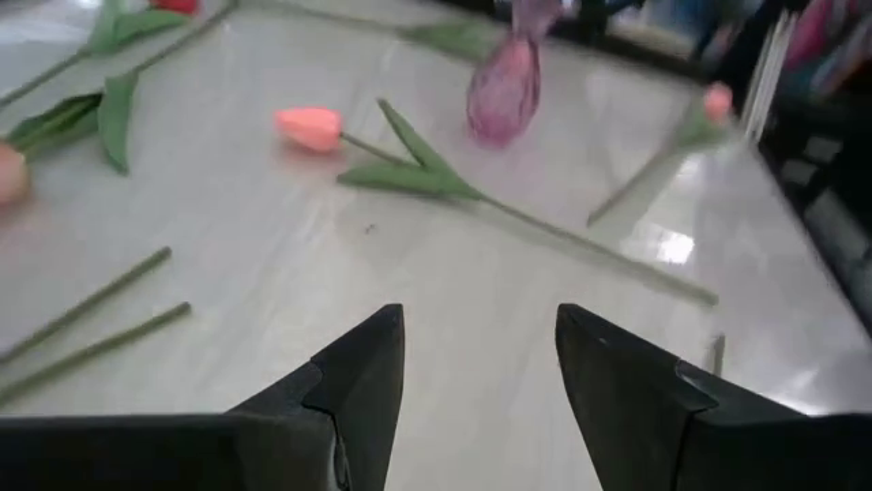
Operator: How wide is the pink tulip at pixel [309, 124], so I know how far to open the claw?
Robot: Around 0.027 m.
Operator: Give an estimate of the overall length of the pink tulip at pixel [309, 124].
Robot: Around 0.042 m.
